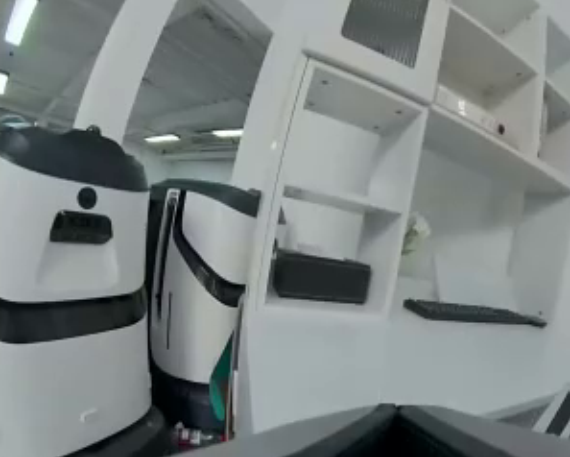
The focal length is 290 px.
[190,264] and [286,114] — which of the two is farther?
[190,264]

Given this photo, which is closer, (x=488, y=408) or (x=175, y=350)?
(x=488, y=408)

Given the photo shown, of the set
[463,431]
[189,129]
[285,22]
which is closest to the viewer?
[463,431]

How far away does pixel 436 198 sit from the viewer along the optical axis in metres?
1.02

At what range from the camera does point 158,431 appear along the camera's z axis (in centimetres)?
92.2

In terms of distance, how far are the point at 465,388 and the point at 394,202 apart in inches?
17.23

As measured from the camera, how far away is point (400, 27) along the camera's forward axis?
1.860ft

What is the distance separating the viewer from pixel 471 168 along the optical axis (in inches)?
33.37

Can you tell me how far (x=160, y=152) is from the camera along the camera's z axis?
6629 millimetres

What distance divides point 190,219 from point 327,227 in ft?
2.09

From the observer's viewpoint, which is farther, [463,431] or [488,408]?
[488,408]

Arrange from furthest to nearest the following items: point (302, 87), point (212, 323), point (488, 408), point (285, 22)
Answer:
point (285, 22), point (212, 323), point (302, 87), point (488, 408)

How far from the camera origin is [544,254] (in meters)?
0.77

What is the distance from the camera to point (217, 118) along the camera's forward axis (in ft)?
15.12

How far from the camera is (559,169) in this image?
746 millimetres

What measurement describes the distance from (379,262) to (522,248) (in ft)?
2.39

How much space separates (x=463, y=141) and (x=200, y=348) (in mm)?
1211

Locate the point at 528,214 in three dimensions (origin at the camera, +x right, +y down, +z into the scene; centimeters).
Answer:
(93.5, -8.8, 87.2)

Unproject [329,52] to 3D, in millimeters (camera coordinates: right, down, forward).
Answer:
(67, -350, 544)

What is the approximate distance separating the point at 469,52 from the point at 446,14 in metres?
0.22

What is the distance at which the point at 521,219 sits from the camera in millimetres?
903

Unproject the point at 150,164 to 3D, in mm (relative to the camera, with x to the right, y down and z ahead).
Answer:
(-2966, -1411, 6587)

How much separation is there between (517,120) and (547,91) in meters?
0.18
